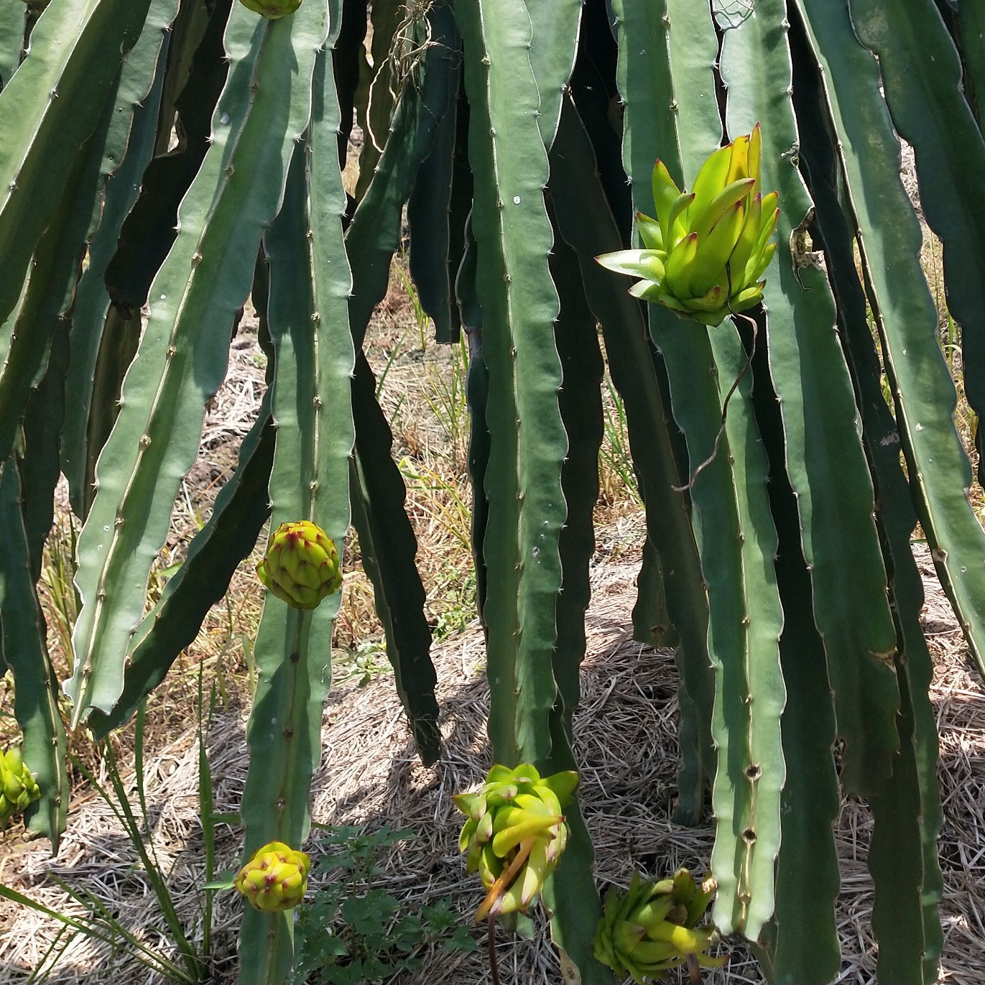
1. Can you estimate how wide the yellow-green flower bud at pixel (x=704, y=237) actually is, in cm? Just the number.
7.2
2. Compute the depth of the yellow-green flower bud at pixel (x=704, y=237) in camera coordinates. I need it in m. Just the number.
0.823
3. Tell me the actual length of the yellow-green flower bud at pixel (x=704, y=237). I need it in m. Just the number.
0.104
